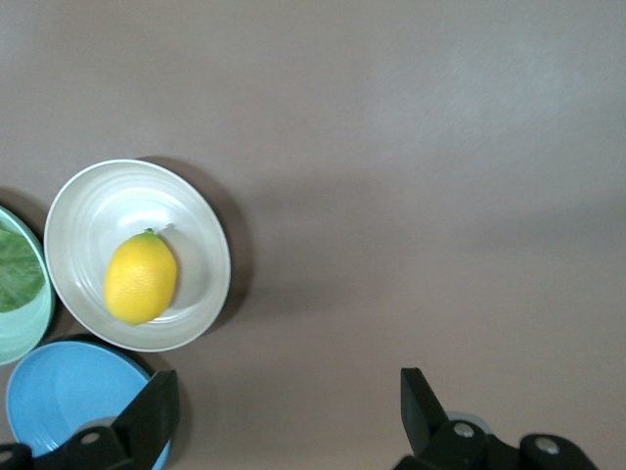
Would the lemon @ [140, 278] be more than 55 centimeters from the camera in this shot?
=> Nope
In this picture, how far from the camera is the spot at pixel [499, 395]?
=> Approx. 38.2 centimeters
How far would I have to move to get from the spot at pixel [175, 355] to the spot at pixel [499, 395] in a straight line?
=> Approx. 34.9 centimeters
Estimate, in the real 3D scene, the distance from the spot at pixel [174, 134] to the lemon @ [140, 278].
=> Approx. 14.3 centimeters
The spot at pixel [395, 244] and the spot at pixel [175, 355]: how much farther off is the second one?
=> Approx. 6.0 centimeters
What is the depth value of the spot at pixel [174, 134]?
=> Approx. 37.1 centimeters
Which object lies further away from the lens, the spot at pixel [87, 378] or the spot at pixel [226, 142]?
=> The spot at pixel [87, 378]
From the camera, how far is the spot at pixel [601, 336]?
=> Approx. 35.6 centimeters
